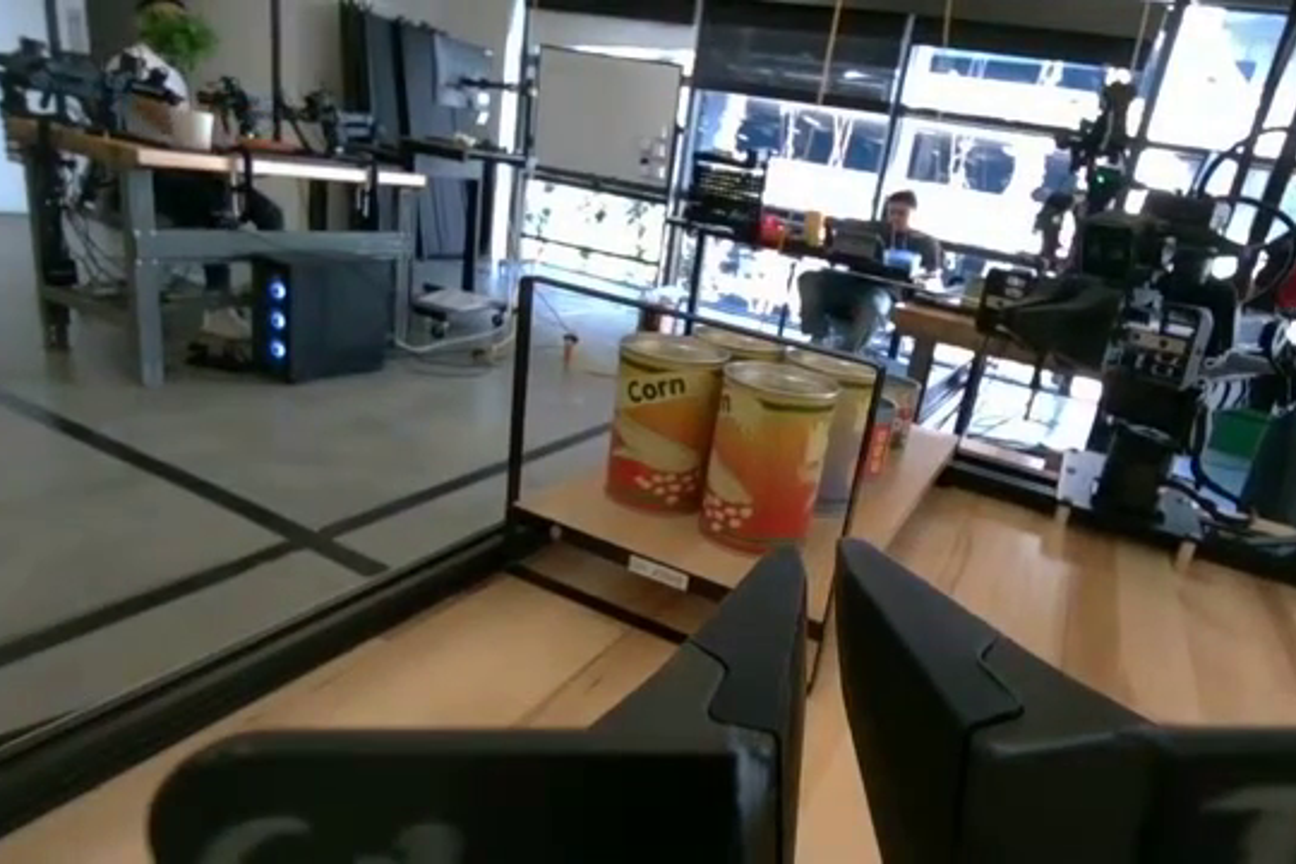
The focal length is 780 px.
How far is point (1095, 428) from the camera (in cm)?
72.2
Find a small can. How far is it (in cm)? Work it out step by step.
Pixel: (670, 363)
Edges: (658, 508), (676, 337)
Size in the image = √((676 - 658)² + (508 - 337)²) = 172 px
True size ≈ 10.4 cm
Depth = focal length × true size / size in the image = 780 × 10.4 / 172 = 47.2 cm
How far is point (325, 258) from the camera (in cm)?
287.6
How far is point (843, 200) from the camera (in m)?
3.79
